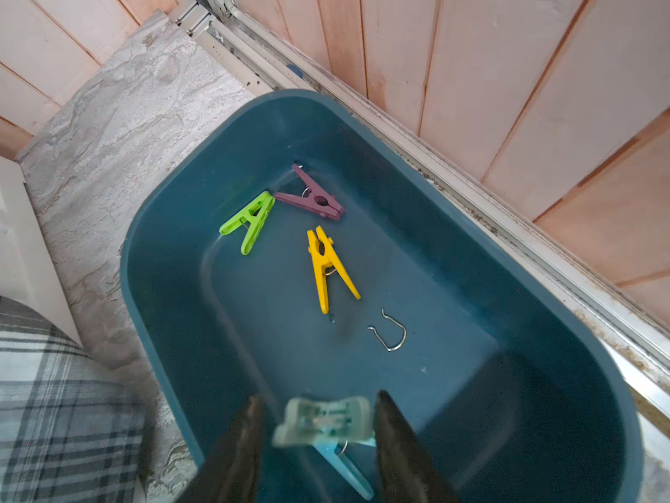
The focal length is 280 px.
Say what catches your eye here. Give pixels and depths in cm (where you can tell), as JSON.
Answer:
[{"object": "yellow pin", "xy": [323, 264], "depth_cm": 19.7}, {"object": "blue bin", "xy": [435, 243], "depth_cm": 16.7}, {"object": "teal clothespin", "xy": [346, 471], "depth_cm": 17.3}, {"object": "loose wire spring", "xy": [389, 331]}]

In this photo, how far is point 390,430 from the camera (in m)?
0.077

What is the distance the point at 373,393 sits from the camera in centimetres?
18.3

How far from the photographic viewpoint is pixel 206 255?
22.5 cm

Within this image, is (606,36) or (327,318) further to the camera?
(327,318)

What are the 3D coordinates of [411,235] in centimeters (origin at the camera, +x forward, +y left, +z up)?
(18.9, -4.9, 1.0)

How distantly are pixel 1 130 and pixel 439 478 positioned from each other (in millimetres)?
510

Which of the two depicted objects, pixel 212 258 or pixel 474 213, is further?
pixel 474 213

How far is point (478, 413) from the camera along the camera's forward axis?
0.560ft

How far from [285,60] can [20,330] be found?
32.4 cm

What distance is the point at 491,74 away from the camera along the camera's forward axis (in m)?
0.169

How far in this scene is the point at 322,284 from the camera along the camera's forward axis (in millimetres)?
196

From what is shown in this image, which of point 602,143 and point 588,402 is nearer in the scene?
point 588,402

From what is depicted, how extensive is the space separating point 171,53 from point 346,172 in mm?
273

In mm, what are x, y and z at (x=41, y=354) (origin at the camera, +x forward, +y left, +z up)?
(169, 187, -61)

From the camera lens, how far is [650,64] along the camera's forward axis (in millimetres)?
115

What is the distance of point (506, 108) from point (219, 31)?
0.324 meters

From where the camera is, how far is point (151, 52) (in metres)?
0.319
